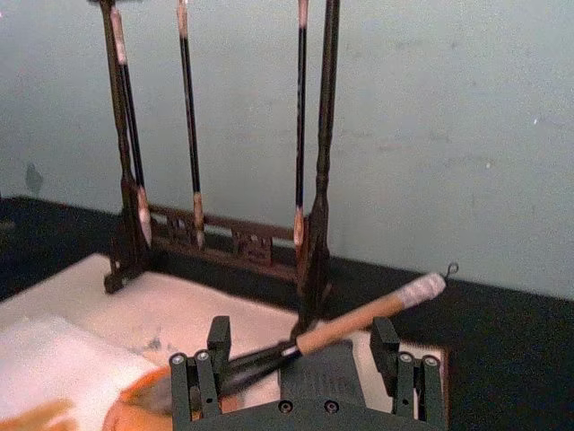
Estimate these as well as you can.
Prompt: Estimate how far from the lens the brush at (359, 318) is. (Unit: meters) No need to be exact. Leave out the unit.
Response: 0.26

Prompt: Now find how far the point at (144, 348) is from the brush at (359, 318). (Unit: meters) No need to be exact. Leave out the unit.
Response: 0.22

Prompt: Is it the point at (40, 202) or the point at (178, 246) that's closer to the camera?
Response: point at (178, 246)

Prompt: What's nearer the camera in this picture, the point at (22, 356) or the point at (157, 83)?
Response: point at (22, 356)

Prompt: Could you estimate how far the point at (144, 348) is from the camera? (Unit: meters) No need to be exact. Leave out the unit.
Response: 0.35

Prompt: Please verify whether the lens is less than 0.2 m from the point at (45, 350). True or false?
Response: false

